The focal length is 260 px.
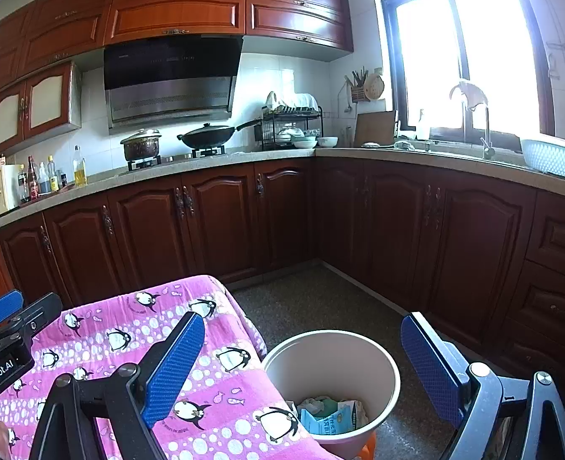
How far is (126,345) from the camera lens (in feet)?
1.302

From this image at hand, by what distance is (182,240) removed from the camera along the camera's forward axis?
1.311m

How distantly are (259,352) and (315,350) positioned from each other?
167mm

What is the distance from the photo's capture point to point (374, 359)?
1.545 feet

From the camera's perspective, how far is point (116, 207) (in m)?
1.102

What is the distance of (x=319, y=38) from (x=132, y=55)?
4.318 feet

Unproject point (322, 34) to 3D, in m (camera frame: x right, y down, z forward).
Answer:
(0.271, -1.501, 1.550)

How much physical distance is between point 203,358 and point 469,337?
39.93 inches

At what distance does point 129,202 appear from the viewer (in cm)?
112.9

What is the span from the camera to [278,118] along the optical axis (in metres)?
1.761

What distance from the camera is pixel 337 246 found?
5.062ft

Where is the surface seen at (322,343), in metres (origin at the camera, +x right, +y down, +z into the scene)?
(0.086, 0.250, 0.531)

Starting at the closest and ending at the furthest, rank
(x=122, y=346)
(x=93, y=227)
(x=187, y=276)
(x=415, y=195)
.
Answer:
(x=122, y=346) < (x=415, y=195) < (x=93, y=227) < (x=187, y=276)

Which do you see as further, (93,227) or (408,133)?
(408,133)

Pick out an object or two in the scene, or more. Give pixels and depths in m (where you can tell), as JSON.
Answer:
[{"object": "white colander", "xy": [557, 157]}, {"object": "pink penguin cloth", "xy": [196, 371]}, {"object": "pale round trash bin", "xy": [333, 384], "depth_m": 0.552}, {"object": "pot", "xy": [142, 148], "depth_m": 1.252}, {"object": "blue-green packet", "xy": [325, 425], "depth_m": 0.433}, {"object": "small orange stool", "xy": [366, 451]}]

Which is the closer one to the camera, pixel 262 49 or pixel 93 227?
pixel 93 227

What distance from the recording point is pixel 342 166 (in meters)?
1.336

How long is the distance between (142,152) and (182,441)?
4.651 ft
